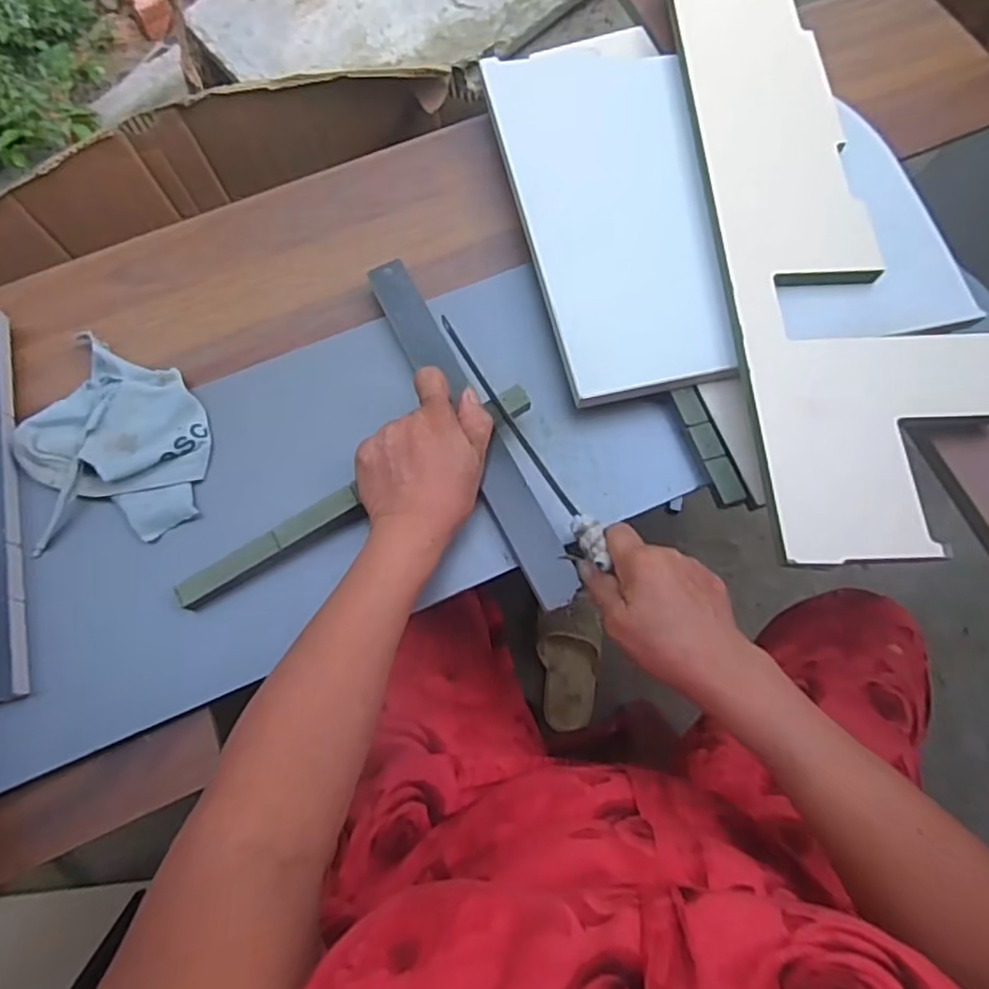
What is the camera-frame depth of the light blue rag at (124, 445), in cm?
51.7
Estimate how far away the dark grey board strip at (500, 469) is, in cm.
51.8
